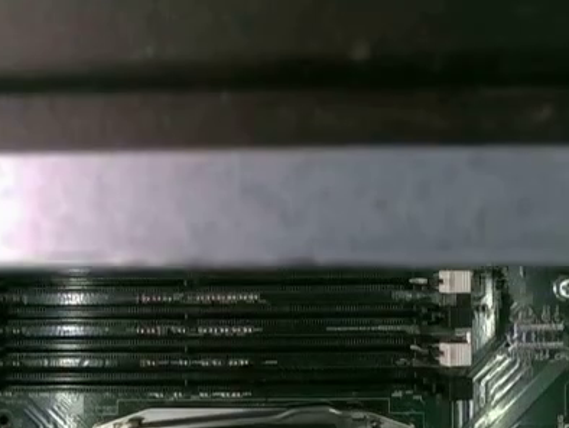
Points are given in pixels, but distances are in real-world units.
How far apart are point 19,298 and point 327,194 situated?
17.0 centimetres

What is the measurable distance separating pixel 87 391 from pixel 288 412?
6.3 cm

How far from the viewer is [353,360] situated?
17.6 centimetres

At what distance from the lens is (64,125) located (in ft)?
0.104

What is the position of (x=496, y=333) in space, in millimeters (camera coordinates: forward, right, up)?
(179, 66, -38)

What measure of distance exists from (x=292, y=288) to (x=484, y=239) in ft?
0.486

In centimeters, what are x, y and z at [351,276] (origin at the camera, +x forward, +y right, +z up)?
(17.7, 2.1, -2.0)

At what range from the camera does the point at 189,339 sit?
17.6cm

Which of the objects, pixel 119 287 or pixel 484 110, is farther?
pixel 119 287

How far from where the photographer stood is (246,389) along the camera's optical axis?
0.175 metres

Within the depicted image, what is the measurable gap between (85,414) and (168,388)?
0.028 meters

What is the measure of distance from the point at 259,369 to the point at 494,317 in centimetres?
7.6

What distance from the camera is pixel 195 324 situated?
177 mm

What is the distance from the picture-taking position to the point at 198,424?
17.3 cm

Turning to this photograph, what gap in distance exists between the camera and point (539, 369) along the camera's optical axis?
0.178 m

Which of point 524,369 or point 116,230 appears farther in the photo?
point 524,369

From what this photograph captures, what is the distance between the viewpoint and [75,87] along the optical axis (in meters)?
0.032

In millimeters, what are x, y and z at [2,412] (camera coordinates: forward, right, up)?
(175, -89, -63)

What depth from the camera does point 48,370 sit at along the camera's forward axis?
176 mm

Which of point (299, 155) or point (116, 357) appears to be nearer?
point (299, 155)
